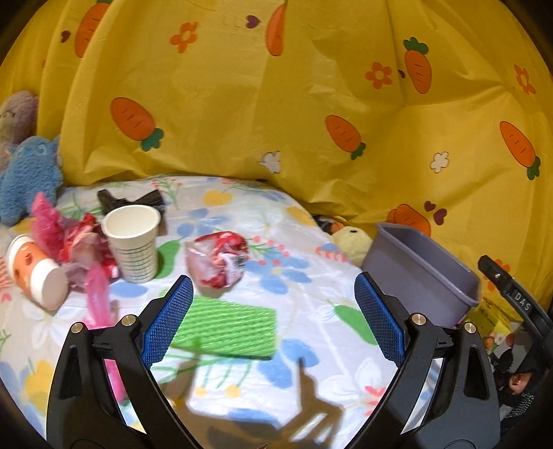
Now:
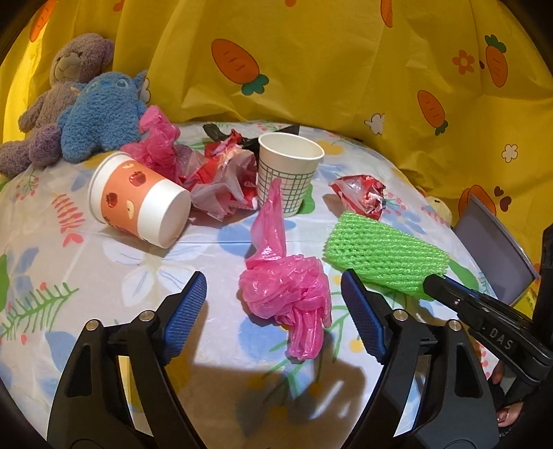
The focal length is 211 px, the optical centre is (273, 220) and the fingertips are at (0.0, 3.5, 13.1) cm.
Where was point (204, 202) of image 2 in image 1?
[74, 274]
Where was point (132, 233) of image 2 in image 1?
[31, 298]
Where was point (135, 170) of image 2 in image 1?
[27, 252]
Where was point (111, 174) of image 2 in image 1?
[15, 254]
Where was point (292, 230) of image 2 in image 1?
[143, 296]
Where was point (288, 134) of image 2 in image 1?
[136, 206]
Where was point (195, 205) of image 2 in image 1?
[68, 277]
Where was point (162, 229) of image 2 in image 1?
[44, 298]
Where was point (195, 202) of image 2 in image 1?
[67, 275]
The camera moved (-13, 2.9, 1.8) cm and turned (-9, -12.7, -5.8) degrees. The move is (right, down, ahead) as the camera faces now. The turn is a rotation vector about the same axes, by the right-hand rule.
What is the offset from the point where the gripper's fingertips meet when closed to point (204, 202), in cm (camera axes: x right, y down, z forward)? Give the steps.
Same point in image 1: (74, 274)
Lens distortion: too large to triangulate
Depth by eye: about 17.9 cm
Right of the camera: about -6.2 cm
Down from the camera: about -1.6 cm
Offset = (right, down, depth) - fingertips = (-6.2, -1.6, 17.9) - (0.0, 3.5, 13.1) = (-6.2, -5.1, 4.8) cm
Would the fingertips close on that exact spot? no
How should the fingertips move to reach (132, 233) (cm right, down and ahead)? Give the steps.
Same point in image 1: (31, 298)
Lens distortion: too large to triangulate
Depth by eye: about 14.5 cm
Right of the camera: about -11.7 cm
Down from the camera: about 1.1 cm
Offset = (right, down, depth) - fingertips = (-11.7, 1.1, 14.5) - (0.0, 3.5, 13.1) = (-11.7, -2.4, 1.4) cm
Would the fingertips close on that exact spot? no
